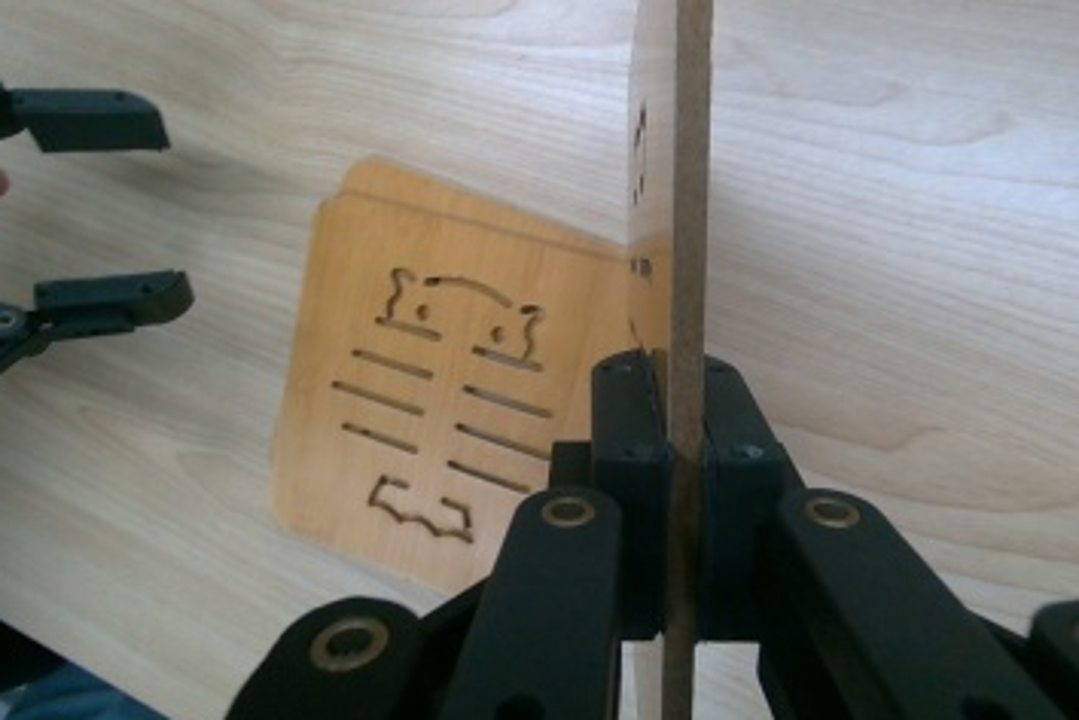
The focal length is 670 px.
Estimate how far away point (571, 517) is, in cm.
7.5
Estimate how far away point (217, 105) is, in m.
0.271
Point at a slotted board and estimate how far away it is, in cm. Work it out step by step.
Position in the image: (461, 321)
Opposite edges: (369, 559), (501, 204)
Size in pixels = √((501 - 369)² + (559 - 204)²) = 379 px
Actual size ≈ 14.9 cm
Depth = focal length · actual size / size in pixels = 670 · 14.9 / 379 = 26.3 cm
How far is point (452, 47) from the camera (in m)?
0.243
